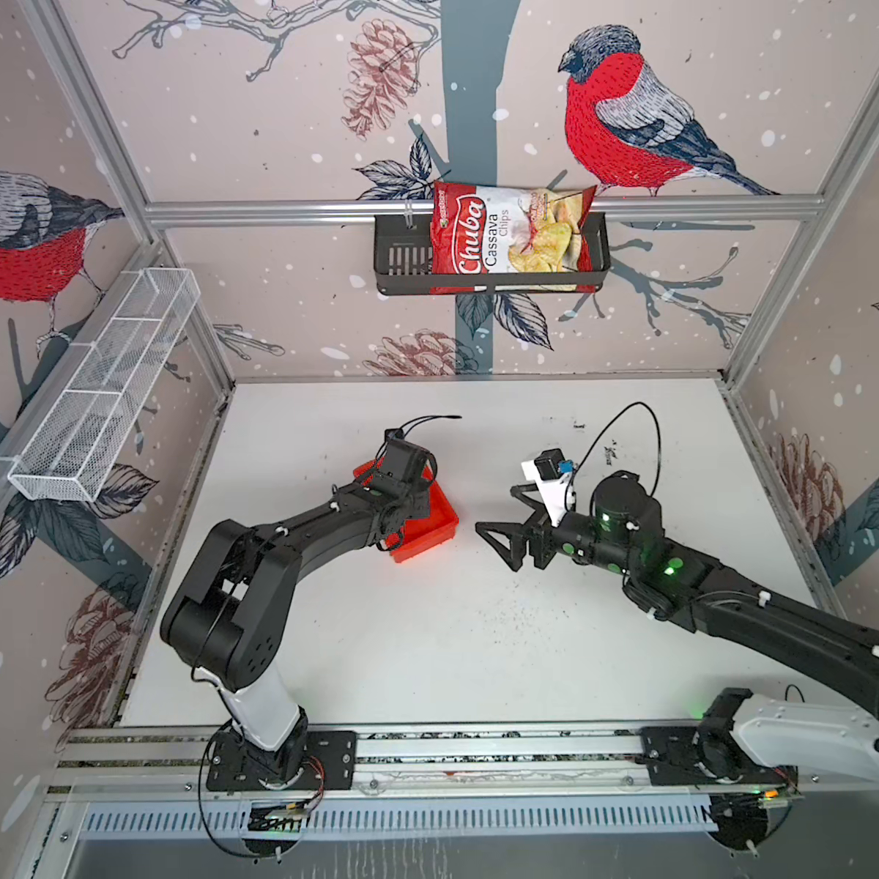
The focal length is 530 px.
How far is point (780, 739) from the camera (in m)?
0.58
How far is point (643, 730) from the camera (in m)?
0.77
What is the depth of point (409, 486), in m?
0.76
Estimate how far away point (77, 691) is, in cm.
79.3
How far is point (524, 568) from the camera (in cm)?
69.1
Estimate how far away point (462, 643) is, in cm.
86.3
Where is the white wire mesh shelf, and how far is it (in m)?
(116, 364), 0.827 m
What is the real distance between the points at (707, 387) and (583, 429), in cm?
34.0
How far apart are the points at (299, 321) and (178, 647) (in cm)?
80.6
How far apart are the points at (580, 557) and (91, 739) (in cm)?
75.8
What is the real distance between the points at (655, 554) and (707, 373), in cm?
81.2
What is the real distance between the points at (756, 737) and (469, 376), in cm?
87.4
